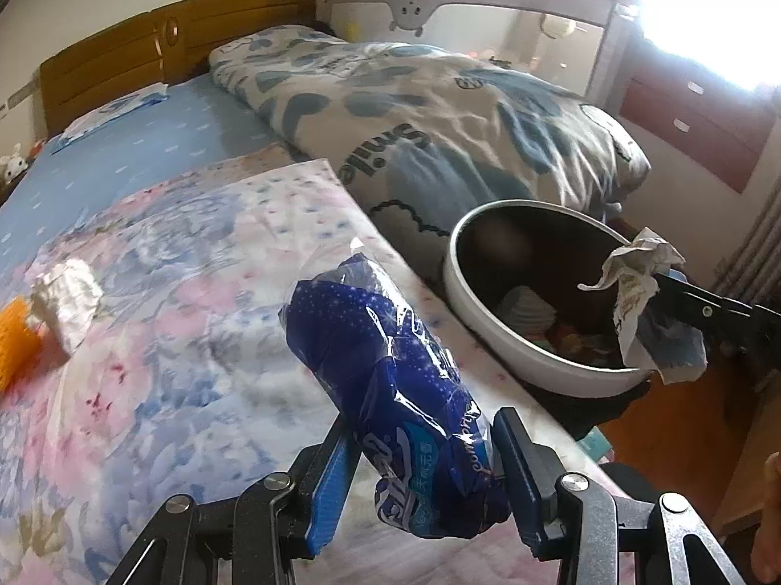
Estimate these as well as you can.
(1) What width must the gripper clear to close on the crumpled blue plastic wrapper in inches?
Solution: Roughly 1.6 in
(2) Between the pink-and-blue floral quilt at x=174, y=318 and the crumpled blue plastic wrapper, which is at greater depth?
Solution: The pink-and-blue floral quilt
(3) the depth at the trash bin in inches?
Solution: Roughly 8.5 in
